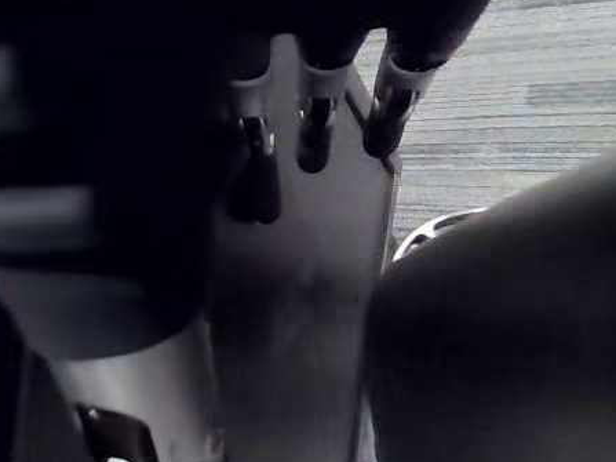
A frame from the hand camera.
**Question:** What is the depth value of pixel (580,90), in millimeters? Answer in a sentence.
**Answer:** Relative to the camera, pixel (580,90) sits at a depth of 615 millimeters.

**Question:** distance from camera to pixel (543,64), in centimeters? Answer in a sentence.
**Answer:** Pixel (543,64) lies at roughly 63.3 centimeters from the camera.

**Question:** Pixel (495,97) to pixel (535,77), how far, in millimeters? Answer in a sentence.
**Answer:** Between pixel (495,97) and pixel (535,77), the distance is 52 millimeters.

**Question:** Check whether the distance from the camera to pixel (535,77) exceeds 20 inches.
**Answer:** yep

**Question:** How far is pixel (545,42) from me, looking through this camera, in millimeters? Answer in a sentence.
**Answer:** Seen from the camera, pixel (545,42) lies at a depth of 637 millimeters.

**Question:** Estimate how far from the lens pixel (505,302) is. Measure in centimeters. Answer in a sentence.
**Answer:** From the lens, pixel (505,302) is about 13.4 centimeters away.

